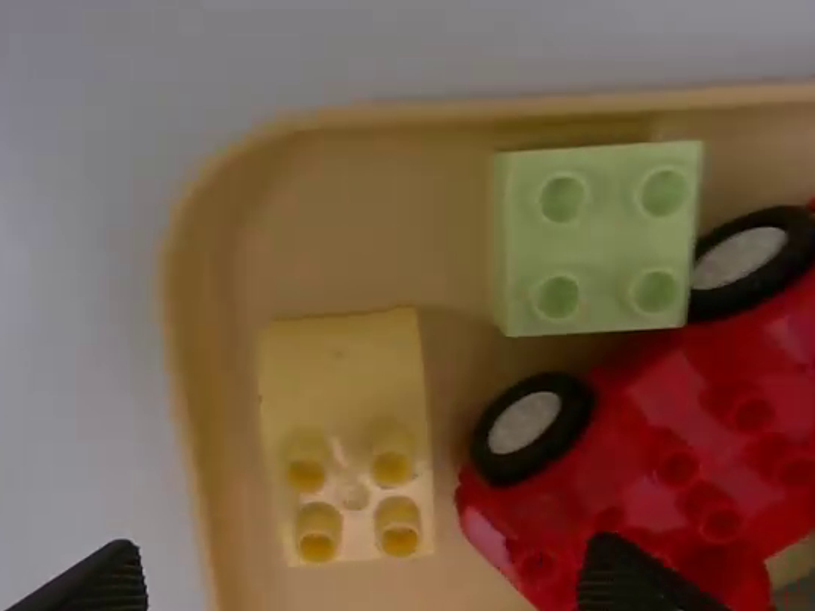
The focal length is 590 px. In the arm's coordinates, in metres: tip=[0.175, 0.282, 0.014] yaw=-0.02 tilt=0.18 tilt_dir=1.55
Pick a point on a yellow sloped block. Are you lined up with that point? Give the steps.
Yellow sloped block: pixel (349, 437)
Spot straight below the gripper: (364, 507)
Error right in the image: about -0.003 m
Error up in the image: about 0.014 m
Image right, in the arm's axes = (cos(yaw), sin(yaw)) = (cos(-0.02), sin(-0.02)) = (1.000, -0.020)
Image up, in the arm's axes = (-sin(yaw), cos(yaw)) = (0.020, 1.000)
Move = error right * image right + error up * image up = -0.003 * (1.000, -0.020) + 0.014 * (0.020, 1.000) = (-0.003, 0.014) m
Goal = tip + move = (0.175, 0.282) + (-0.003, 0.014) = (0.172, 0.296) m
Length of the move = sqrt((-0.003)^2 + 0.014^2) = 0.014 m
Lined up (within 0.02 m)? 0.014 < 0.02, so yes
